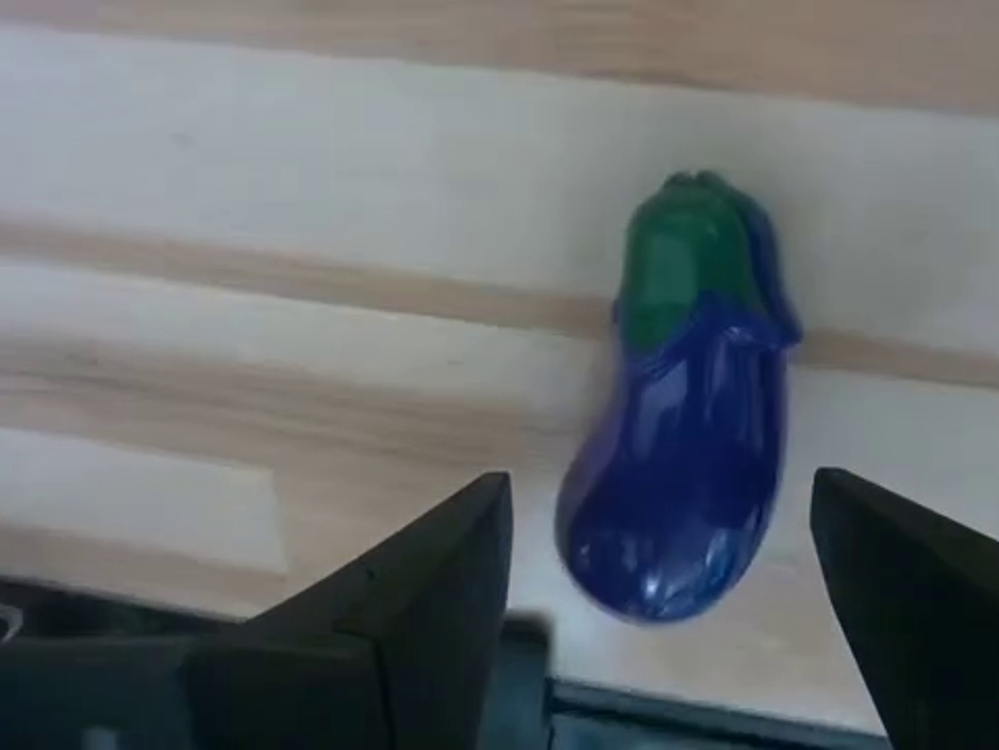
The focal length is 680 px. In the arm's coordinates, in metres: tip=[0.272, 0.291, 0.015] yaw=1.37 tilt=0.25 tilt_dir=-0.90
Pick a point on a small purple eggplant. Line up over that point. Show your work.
Small purple eggplant: at (685, 451)
Spot straight below the gripper: (665, 495)
Offset right in the image: about 0.003 m
Offset up in the image: about 0.012 m
Image right, in the arm's axes = (cos(yaw), sin(yaw)) = (cos(1.37), sin(1.37)) = (0.199, 0.980)
Image up, in the arm's axes = (-sin(yaw), cos(yaw)) = (-0.980, 0.199)
Move = offset right * image right + offset up * image up = 0.003 * (0.199, 0.980) + 0.012 * (-0.980, 0.199) = (-0.011, 0.005) m
New position = tip + move = (0.272, 0.291) + (-0.011, 0.005) = (0.261, 0.296) m
Distance to move = sqrt((-0.011)^2 + 0.005^2) = 0.012 m
Lined up already (within 0.02 m)? 0.012 < 0.02, so yes
